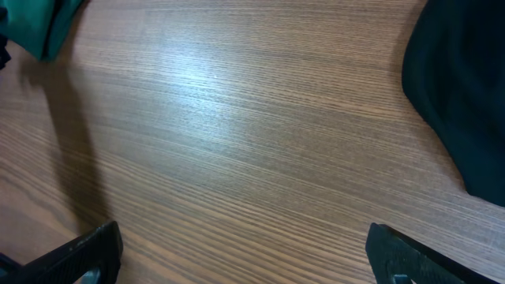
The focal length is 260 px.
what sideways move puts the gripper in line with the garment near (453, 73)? 17.1 cm right
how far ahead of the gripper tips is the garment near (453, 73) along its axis 14.8 cm
